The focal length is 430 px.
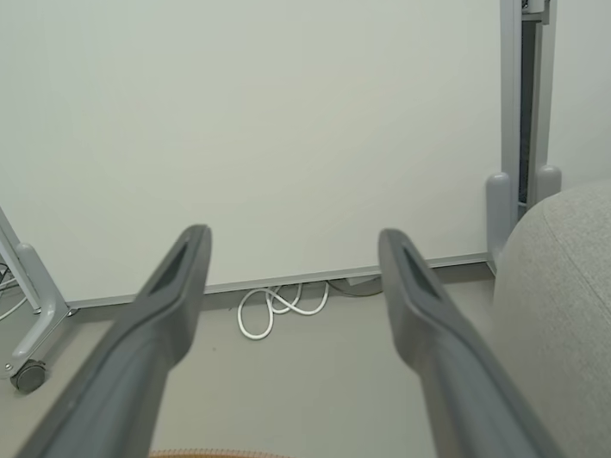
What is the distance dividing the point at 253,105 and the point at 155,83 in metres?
0.17

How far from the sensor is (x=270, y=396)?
2.370 ft

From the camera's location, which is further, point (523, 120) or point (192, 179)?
point (192, 179)

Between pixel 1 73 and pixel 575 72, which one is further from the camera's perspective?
pixel 1 73

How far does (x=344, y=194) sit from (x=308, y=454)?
1.395ft

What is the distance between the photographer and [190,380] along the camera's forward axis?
78.4 centimetres

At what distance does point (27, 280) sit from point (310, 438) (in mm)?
872

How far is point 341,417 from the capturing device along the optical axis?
26.02 inches

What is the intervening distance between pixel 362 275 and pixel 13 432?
2.348ft

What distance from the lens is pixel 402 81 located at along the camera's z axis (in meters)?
0.66

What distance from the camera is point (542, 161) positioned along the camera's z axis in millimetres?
711

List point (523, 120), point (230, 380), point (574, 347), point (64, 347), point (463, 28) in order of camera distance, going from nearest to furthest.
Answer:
point (574, 347)
point (463, 28)
point (523, 120)
point (230, 380)
point (64, 347)

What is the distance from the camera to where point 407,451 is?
0.59 metres

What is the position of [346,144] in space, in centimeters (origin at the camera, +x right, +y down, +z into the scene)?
(6.8, -14.4, 72.0)

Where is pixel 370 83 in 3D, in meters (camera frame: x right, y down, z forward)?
(0.101, -0.231, 0.665)

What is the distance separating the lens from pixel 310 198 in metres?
0.78

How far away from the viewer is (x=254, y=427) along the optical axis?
0.68 m

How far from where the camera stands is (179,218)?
32.23 inches

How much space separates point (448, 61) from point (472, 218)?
0.936 feet

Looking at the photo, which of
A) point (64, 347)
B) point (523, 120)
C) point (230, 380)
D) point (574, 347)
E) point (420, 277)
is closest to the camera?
point (420, 277)

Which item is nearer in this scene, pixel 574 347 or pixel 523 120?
pixel 574 347

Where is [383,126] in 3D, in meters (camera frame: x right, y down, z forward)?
(0.129, -0.170, 0.700)

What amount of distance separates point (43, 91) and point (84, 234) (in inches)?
11.49
